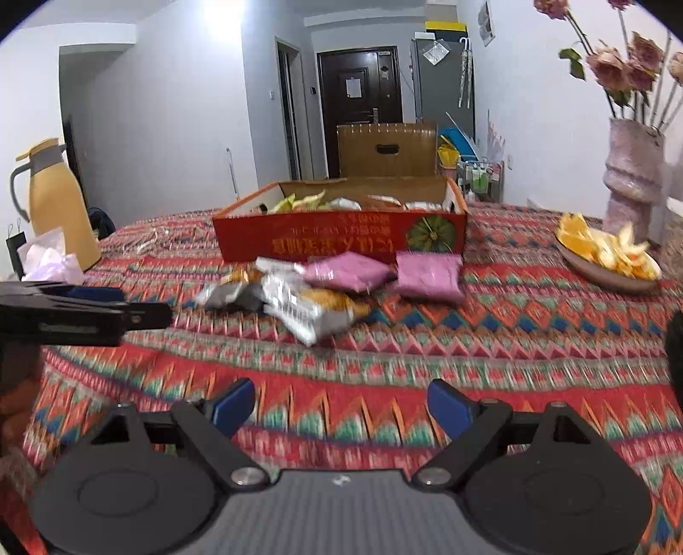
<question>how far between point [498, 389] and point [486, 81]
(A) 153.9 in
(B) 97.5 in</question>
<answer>B</answer>
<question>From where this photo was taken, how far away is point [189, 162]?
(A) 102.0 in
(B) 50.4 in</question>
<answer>A</answer>
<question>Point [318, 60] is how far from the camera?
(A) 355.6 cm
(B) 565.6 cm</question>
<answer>A</answer>
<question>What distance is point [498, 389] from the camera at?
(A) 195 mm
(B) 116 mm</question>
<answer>A</answer>
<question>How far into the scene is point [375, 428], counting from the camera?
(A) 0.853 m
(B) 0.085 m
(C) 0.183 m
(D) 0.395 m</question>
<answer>C</answer>
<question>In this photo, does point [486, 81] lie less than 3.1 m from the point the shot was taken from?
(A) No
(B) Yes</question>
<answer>B</answer>
